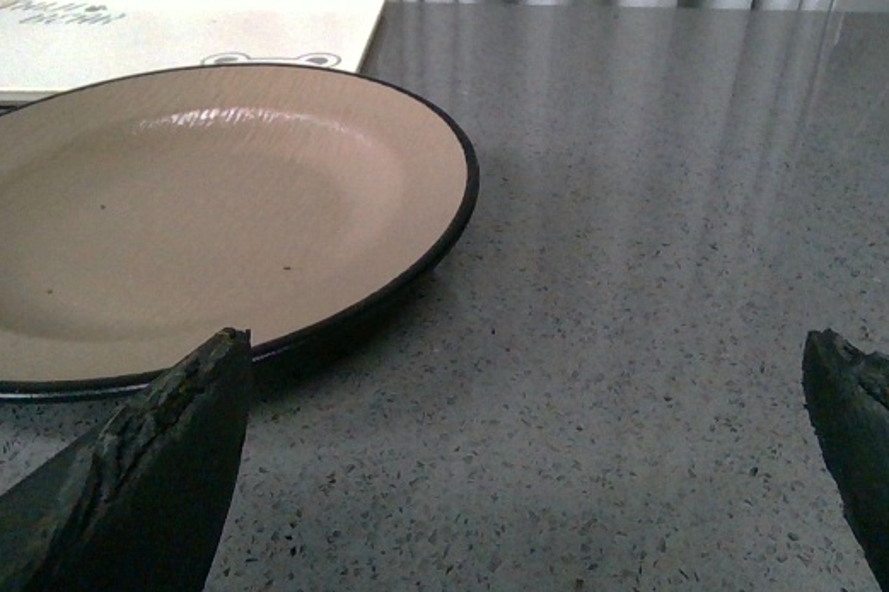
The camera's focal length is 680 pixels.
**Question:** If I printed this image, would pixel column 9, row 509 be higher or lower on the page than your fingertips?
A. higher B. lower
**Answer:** B. lower

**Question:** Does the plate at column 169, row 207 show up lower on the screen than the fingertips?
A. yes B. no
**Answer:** B. no

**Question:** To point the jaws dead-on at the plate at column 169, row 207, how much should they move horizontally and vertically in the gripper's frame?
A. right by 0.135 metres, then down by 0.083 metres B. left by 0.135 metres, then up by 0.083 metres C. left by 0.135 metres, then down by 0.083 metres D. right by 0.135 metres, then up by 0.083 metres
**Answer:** C. left by 0.135 metres, then down by 0.083 metres

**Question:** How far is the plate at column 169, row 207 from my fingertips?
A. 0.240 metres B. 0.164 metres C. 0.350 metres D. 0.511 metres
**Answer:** A. 0.240 metres

